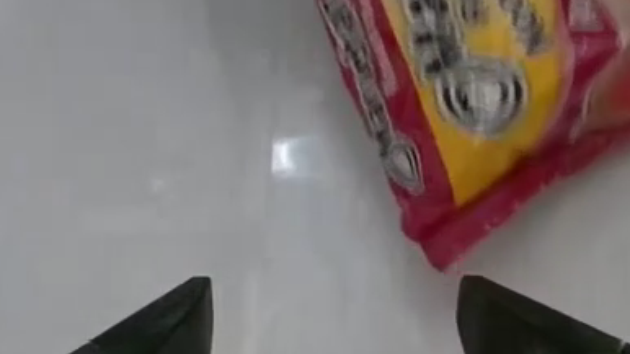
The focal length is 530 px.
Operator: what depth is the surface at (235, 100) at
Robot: 211 mm
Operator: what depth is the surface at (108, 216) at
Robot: 192 mm
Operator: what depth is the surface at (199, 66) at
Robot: 221 mm
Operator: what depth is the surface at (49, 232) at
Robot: 191 mm
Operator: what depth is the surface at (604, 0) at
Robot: 151 mm
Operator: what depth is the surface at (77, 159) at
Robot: 205 mm
